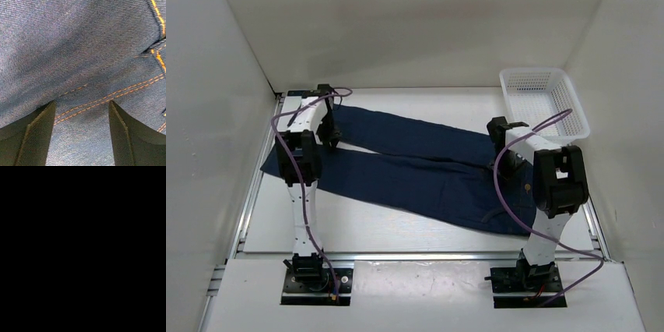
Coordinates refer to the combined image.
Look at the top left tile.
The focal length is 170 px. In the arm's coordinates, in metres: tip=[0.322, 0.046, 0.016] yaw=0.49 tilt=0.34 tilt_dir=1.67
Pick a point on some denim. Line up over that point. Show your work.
Denim: pixel (58, 34)
Where the gripper would land: (81, 104)
Offset right in the image: about -0.014 m
Offset up in the image: about 0.062 m
Image right, in the arm's axes = (cos(yaw), sin(yaw)) = (cos(0.49), sin(0.49)) = (0.882, 0.471)
Image up, in the arm's axes = (-sin(yaw), cos(yaw)) = (-0.471, 0.882)
Move = offset right * image right + offset up * image up = -0.014 * (0.882, 0.471) + 0.062 * (-0.471, 0.882) = (-0.042, 0.048) m
New position = tip + move = (0.322, 0.046) + (-0.042, 0.048) = (0.280, 0.094) m
Distance to move = sqrt((-0.042)^2 + 0.048^2) = 0.064 m
Lined up before moving (within 0.02 m)? 0.064 >= 0.02, so no
